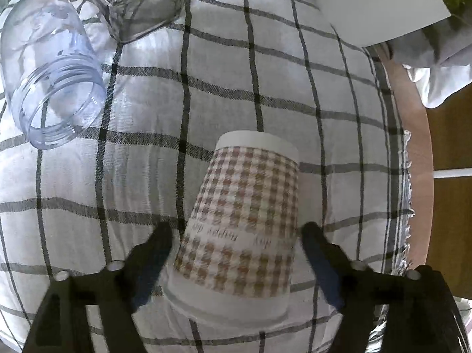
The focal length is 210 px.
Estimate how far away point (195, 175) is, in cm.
13.9
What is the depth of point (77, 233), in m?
0.109
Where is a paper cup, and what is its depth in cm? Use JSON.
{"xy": [230, 272], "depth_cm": 8.1}
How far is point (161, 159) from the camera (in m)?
0.133
